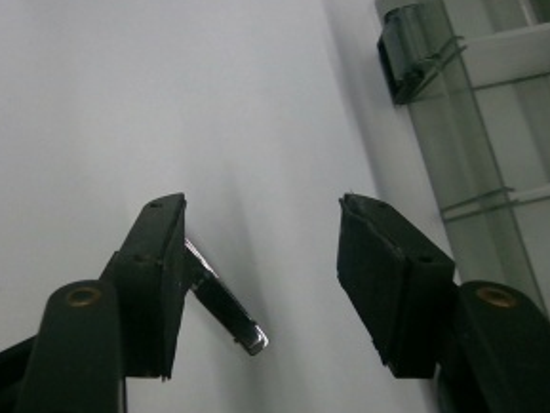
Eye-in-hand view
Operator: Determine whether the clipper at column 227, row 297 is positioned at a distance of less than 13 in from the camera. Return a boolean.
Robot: True
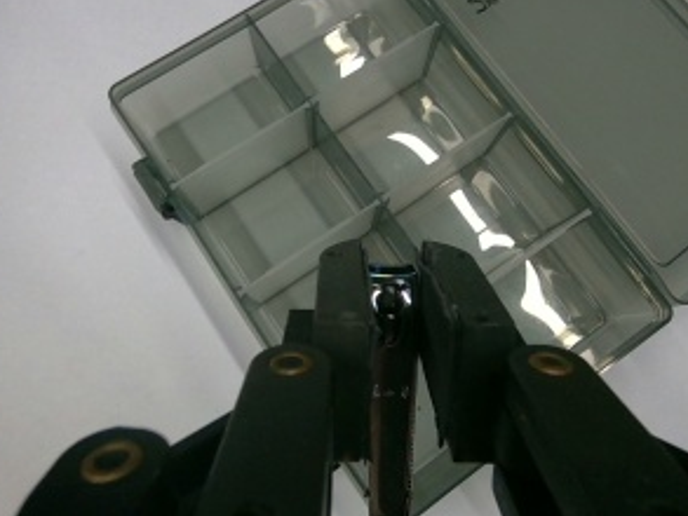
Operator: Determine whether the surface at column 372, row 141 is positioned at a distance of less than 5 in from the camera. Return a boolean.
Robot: False
